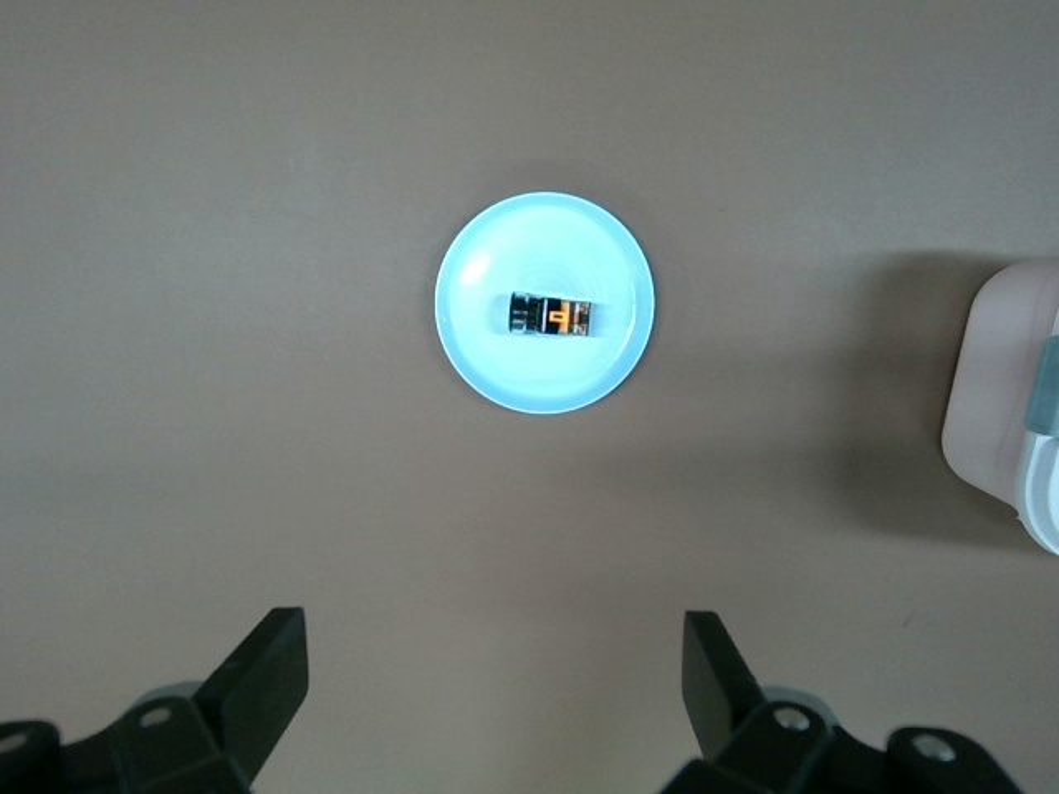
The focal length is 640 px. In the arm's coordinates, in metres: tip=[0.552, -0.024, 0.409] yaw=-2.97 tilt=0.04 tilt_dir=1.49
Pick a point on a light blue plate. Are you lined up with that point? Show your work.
Light blue plate: pixel (538, 243)
Where the gripper would land: (528, 416)
Offset right in the image ≈ 0.013 m
Offset up in the image ≈ 0.150 m
Image right, in the arm's axes = (cos(yaw), sin(yaw)) = (cos(-2.97), sin(-2.97)) = (-0.985, -0.171)
Image up, in the arm's axes = (-sin(yaw), cos(yaw)) = (0.171, -0.985)
Move = offset right × image right + offset up × image up = 0.013 × (-0.985, -0.171) + 0.150 × (0.171, -0.985) = (0.013, -0.150) m
New position = tip + move = (0.552, -0.024) + (0.013, -0.150) = (0.565, -0.174) m
Distance to move = √(0.013² + (-0.150)²) = 0.151 m
Lined up (within 0.02 m)? 0.151 ≥ 0.02, so no
